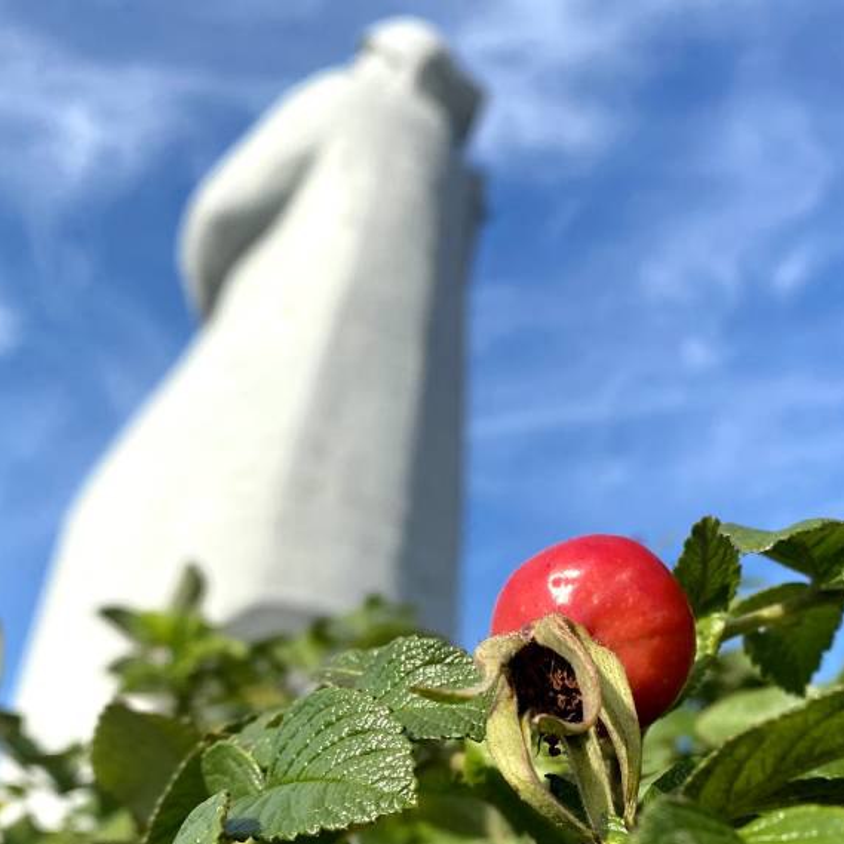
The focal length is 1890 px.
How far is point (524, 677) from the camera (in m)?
0.227
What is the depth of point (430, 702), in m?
0.237
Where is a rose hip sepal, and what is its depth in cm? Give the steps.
Location: (564, 723)
Edge pixels: (524, 628), (605, 838)
Apparent size = sqrt((605 - 524)**2 + (838 - 628)**2) = 225 px
True size ~ 2.7 cm
Distance = focal length * true size / apparent size = 1890 * 2.7 / 225 = 22.7 cm
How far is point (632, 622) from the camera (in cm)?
24.2
